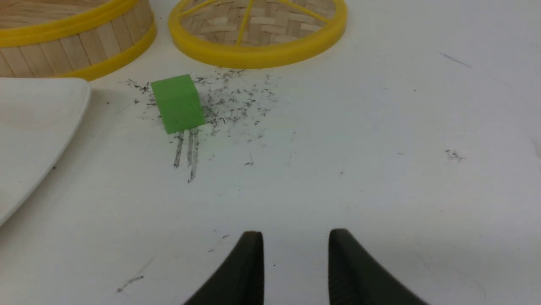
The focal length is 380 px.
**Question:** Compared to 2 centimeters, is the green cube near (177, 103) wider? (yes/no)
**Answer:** Yes.

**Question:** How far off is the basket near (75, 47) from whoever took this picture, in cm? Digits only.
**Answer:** 38.6

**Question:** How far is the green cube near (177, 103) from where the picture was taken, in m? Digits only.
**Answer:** 0.325

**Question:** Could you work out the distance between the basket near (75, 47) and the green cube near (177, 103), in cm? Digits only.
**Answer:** 14.8

